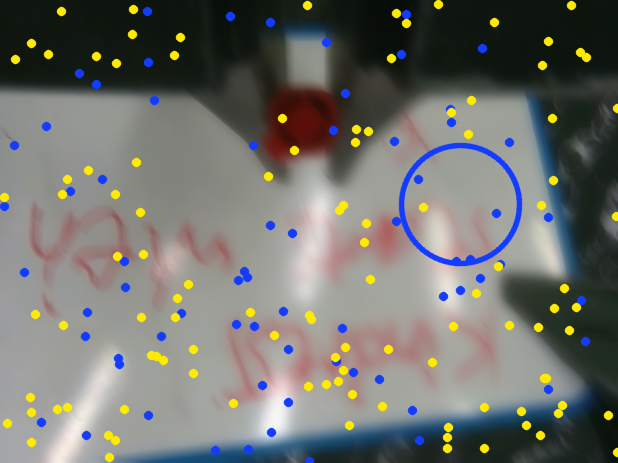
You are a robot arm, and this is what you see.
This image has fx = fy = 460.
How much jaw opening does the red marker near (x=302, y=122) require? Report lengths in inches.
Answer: approx. 0.5 inches
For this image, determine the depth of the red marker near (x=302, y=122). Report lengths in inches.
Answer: approx. 3.6 inches
